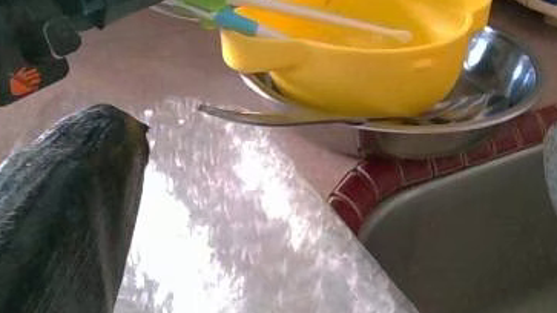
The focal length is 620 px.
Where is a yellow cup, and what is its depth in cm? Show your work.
Position in the image: (336, 69)
Edge pixels: (221, 45), (467, 45)
Span in the image = 467 - 221 = 246 px
True span ≈ 11.5 cm
Depth = focal length × true span / span in the image = 620 × 11.5 / 246 = 29.0 cm
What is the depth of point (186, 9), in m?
0.280
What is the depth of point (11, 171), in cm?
7.3
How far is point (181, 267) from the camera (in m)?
0.176
